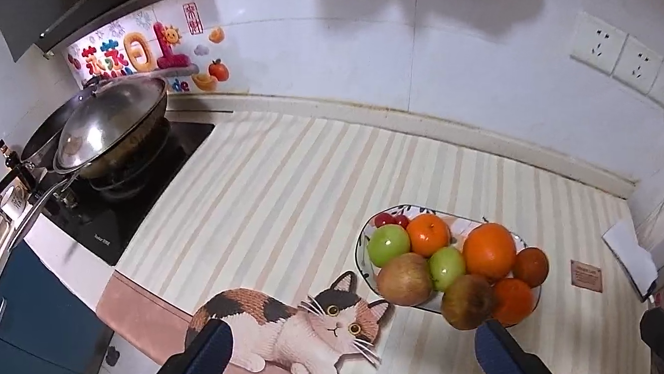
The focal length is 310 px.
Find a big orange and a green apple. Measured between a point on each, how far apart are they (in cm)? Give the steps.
Big orange: pixel (489, 248), depth ≈ 36.8 cm
Green apple: pixel (390, 241), depth ≈ 39.6 cm
Gap in the image plane ≈ 12.9 cm
Depth gap = 39.6 - 36.8 = 2.8 cm
Distance = √(gap in the image plane² + depth gap²) = √(12.9² + 2.8²) = 13.2 cm
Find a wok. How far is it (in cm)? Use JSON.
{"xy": [104, 131], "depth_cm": 42.7}
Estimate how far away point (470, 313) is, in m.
0.320
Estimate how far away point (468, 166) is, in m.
0.553
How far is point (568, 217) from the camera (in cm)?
47.9
